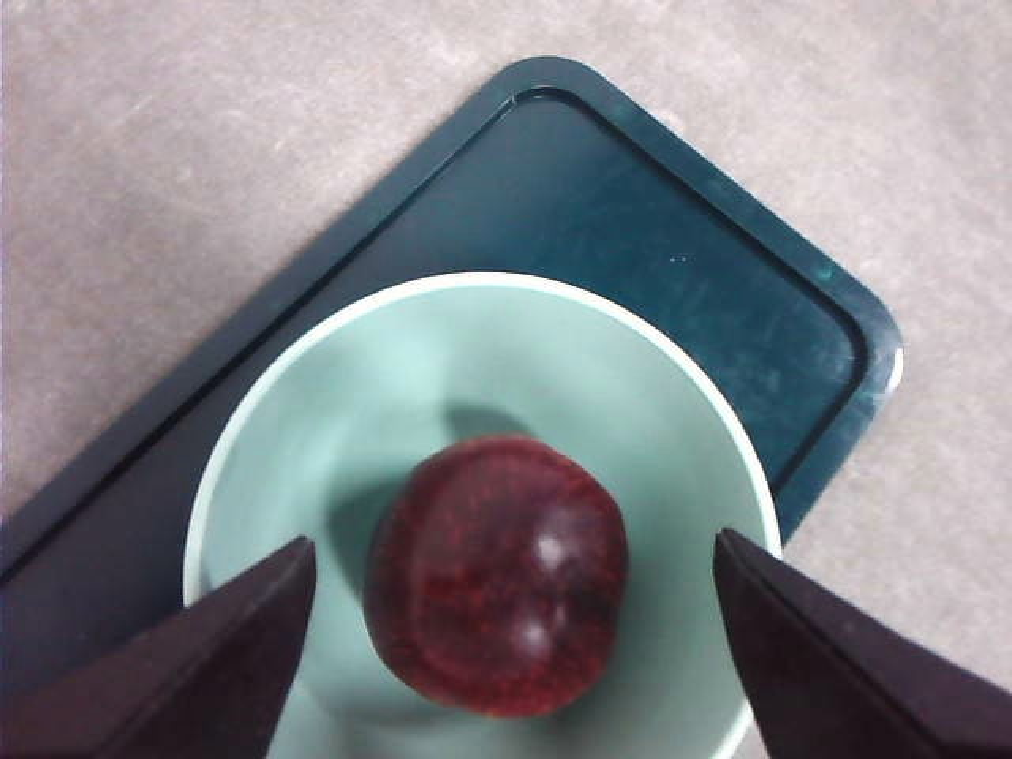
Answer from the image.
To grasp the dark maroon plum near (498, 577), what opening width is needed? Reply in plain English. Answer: About 6.0 centimeters across.
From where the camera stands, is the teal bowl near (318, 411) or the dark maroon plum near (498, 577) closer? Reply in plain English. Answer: The dark maroon plum is nearer the lens.
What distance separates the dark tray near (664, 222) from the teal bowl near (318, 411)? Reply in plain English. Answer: 13.1 centimeters or so.
